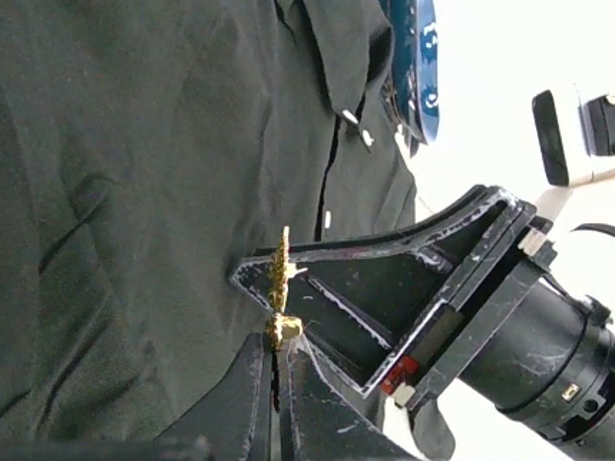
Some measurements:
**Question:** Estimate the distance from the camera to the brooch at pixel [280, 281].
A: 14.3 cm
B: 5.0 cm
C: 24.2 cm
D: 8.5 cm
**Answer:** A

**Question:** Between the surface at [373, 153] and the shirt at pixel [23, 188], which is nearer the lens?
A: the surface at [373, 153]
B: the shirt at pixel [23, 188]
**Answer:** B

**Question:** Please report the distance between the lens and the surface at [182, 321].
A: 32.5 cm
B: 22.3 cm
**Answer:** B

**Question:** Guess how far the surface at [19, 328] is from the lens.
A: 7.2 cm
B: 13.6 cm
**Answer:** B

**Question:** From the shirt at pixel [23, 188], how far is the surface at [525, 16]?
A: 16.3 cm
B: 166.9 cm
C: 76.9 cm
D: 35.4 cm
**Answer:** C

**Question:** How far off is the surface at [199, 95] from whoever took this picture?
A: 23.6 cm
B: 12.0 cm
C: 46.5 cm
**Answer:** A

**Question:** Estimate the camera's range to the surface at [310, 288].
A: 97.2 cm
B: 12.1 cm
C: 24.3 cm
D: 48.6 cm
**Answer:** C

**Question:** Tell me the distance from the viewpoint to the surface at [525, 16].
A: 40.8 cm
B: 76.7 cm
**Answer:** B

